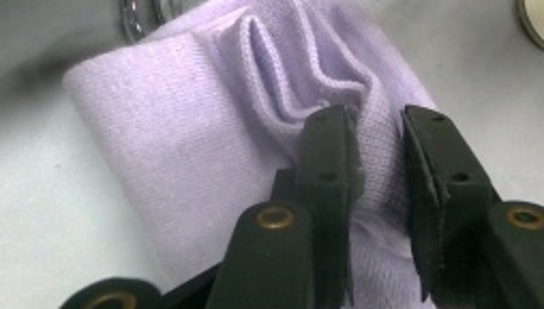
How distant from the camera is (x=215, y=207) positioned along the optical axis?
0.093 m

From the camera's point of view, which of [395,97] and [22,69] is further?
[22,69]

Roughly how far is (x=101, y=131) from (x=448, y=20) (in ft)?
0.443

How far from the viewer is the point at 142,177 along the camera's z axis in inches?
3.58

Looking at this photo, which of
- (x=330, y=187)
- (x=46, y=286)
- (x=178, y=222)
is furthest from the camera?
(x=46, y=286)

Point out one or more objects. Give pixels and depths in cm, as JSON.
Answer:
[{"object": "lilac cloth", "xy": [230, 125], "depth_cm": 9.3}]

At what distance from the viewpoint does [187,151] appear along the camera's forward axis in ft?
0.298

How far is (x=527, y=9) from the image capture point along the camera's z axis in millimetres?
178

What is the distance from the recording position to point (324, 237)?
0.072m

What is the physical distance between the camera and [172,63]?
91 millimetres

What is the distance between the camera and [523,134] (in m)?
0.170

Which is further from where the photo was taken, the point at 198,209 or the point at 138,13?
the point at 138,13

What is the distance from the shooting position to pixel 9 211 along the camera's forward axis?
0.114 metres

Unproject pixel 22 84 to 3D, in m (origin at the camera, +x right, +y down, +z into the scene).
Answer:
(-0.060, -0.017, 0.120)

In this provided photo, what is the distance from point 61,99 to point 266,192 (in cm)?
6.1

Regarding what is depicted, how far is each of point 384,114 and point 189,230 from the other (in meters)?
0.044

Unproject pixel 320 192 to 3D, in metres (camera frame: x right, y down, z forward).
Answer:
(0.008, 0.006, 0.071)

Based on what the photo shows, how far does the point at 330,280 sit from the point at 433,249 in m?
0.017
